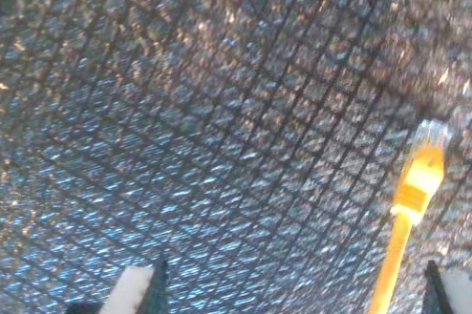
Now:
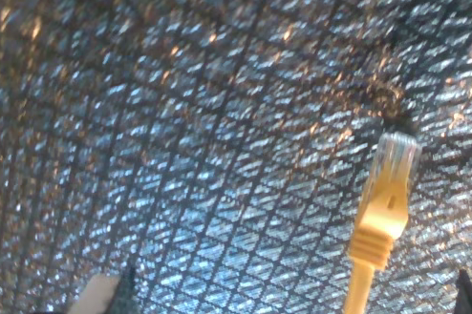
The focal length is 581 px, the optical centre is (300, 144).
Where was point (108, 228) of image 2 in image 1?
[186, 190]
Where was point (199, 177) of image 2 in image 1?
[271, 147]
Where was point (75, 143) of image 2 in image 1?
[180, 109]
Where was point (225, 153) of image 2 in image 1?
[296, 128]
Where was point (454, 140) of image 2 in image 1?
out of view
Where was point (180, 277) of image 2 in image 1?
[236, 244]
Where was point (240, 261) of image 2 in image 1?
[291, 230]
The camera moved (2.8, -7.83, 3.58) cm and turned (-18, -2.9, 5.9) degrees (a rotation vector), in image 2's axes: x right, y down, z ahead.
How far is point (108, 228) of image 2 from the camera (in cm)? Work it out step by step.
Match in image 1: (186, 190)
Lens distortion: small
Without the rotation = (186, 190) rotated by (18, 2.9, -5.9) degrees = (210, 16)
Shift in y = 16 - 228 = -212 px
Pixels from centre = 16 - 144 = -128 px
Depth = (focal length × move down - pixels from centre × move ahead) / shift = (581 × (-7.83) - (-128) × 3.58) / (-212) = (-4549.23 - (-458.24)) / (-212) = -4090.99 / (-212) = 19.3 cm
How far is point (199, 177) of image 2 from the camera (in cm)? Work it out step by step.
Match in image 1: (271, 147)
Lens distortion: small
Without the rotation = (271, 147) rotated by (18, 2.9, -5.9) degrees = (291, -39)
Shift in y = -39 - 177 = -216 px
Pixels from centre = -39 - 144 = -183 px
Depth = (focal length × move down - pixels from centre × move ahead) / shift = (581 × (-7.83) - (-183) × 3.58) / (-216) = (-4549.23 - (-655.14)) / (-216) = -3894.09 / (-216) = 18.0 cm
